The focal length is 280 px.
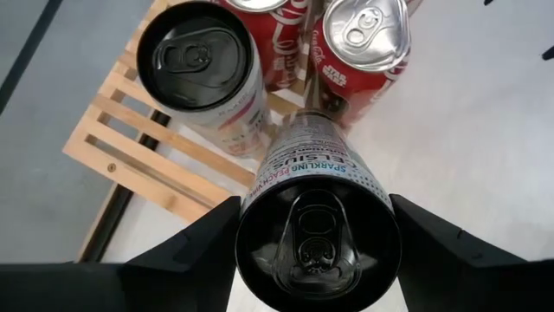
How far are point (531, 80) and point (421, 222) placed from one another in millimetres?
550

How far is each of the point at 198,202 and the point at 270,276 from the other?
19.9 cm

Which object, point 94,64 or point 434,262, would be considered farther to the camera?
point 94,64

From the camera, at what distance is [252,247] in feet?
0.28

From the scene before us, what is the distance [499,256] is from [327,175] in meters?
0.04

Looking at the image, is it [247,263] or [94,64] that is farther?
[94,64]

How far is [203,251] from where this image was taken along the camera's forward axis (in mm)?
63

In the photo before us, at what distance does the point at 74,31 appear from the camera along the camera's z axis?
1399 mm

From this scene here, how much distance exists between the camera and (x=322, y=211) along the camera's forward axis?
0.08 metres

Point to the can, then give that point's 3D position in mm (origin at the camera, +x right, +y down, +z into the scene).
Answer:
(316, 208), at (11, 15, 84)

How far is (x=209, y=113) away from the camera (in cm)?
12.9

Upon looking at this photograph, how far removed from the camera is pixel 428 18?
475 millimetres

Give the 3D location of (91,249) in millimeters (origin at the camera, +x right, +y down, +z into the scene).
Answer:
(-288, 138, 424)

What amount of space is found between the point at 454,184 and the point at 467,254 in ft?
1.44

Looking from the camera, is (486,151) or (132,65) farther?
(486,151)

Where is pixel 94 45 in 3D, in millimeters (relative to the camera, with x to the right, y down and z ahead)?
(-921, -563, 1381)

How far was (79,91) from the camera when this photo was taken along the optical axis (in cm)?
134.4

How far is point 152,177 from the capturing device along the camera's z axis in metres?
0.28
